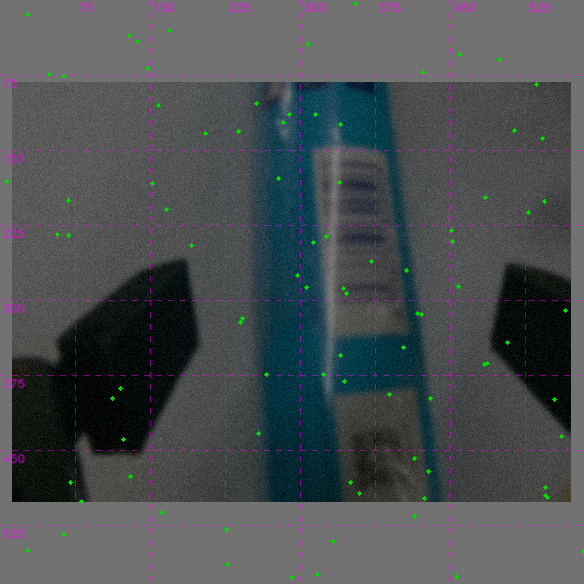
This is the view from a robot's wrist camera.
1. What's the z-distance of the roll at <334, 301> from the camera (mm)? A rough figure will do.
109
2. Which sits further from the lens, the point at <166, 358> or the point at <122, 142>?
point at <122, 142>
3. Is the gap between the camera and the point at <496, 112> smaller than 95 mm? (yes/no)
No
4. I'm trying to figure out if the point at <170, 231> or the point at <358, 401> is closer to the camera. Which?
point at <358, 401>
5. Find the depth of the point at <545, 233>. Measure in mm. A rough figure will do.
172
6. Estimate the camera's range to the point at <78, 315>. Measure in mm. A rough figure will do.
170
